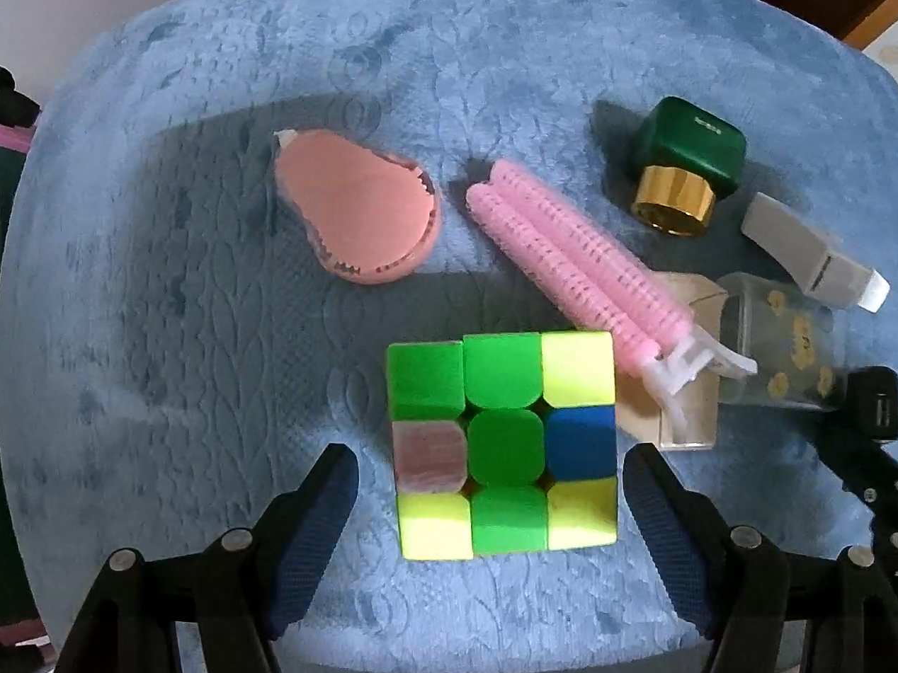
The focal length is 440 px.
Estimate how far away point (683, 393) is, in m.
0.130
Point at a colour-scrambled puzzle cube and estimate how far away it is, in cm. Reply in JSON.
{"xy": [503, 424], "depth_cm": 9.9}
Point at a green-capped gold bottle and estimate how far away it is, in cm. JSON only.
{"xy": [688, 156], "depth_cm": 12.7}
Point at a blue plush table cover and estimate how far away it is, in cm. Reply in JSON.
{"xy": [180, 350], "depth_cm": 14.5}
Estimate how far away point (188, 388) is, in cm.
14.4
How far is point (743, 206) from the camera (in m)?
0.160
